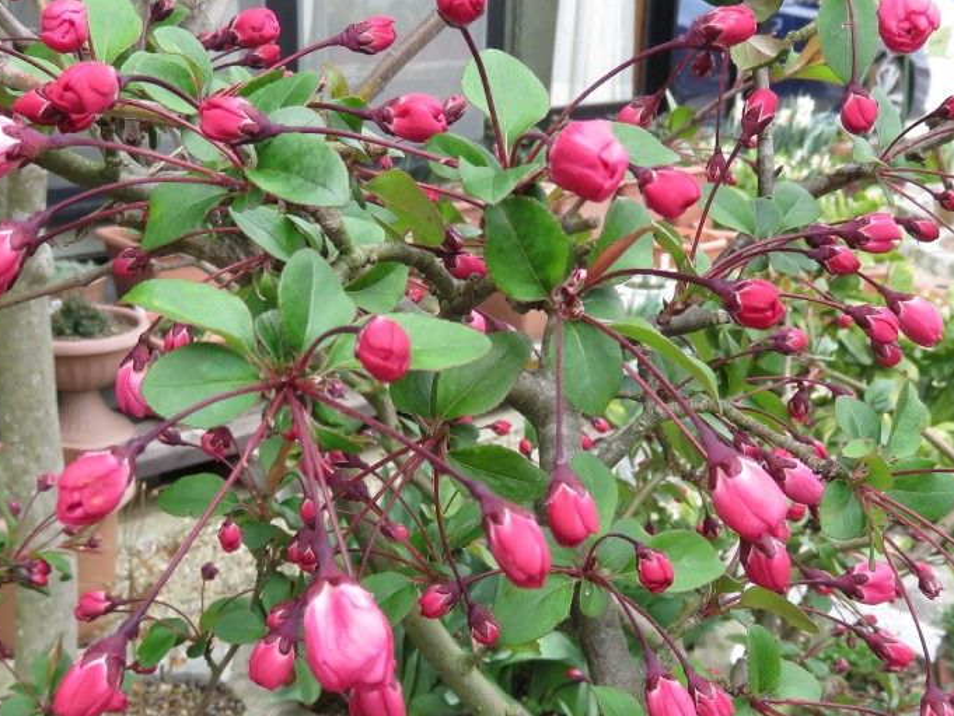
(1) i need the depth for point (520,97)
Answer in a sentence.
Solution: The camera is 581mm from point (520,97).
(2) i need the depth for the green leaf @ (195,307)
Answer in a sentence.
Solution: The camera is 503mm from the green leaf @ (195,307).
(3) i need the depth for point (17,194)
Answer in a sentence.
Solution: The camera is 1207mm from point (17,194).
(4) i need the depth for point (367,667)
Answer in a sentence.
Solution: The camera is 458mm from point (367,667).
